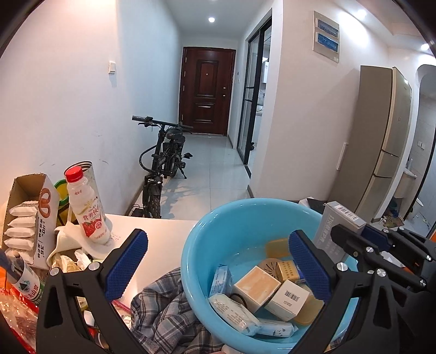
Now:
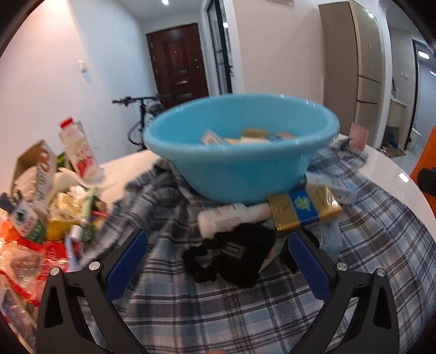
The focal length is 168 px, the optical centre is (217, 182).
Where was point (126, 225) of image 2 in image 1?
[157, 349]
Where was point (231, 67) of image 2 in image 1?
[258, 105]
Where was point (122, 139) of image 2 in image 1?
[132, 153]
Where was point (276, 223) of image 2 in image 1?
out of view
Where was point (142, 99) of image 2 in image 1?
[163, 124]
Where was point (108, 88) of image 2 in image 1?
[132, 97]
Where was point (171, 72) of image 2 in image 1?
[197, 93]
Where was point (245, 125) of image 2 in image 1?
[276, 235]
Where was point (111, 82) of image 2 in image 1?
[136, 91]
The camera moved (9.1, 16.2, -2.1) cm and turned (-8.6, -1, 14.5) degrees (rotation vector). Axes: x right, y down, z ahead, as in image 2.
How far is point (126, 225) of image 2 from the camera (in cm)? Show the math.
In image 1: (157, 349)
Lens distortion: too large to triangulate
Depth ≈ 17.9 cm
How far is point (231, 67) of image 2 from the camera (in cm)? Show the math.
In image 1: (258, 105)
Lens distortion: too large to triangulate
Depth ≈ 198.4 cm
